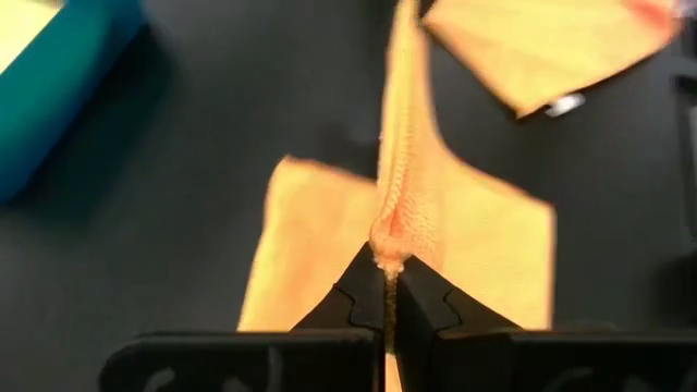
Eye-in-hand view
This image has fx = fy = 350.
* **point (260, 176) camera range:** 0.272 m
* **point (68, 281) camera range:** 0.243 m
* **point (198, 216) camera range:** 0.260 m
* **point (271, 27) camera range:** 0.332 m
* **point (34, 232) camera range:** 0.258 m
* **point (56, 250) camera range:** 0.252 m
